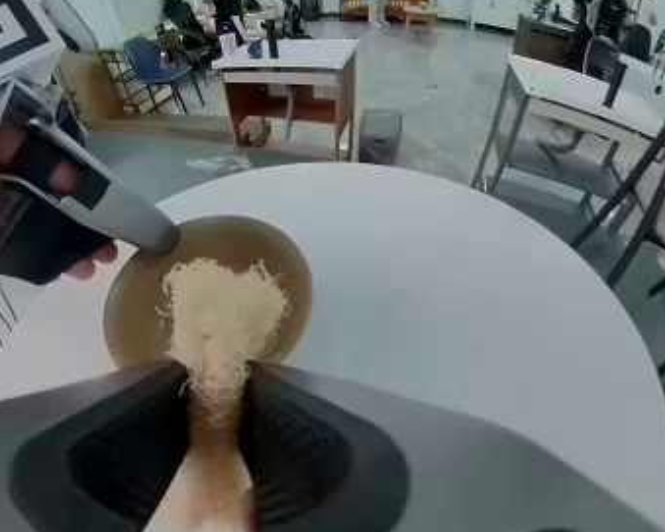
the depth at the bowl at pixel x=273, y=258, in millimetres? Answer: 159 millimetres
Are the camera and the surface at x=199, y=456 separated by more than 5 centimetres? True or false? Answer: true
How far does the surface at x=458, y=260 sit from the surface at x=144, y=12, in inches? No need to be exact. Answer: 163 inches
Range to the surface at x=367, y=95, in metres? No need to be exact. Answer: 2.58 metres
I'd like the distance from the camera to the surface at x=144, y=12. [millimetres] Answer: 2185 millimetres
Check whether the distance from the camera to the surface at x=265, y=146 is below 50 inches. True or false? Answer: false
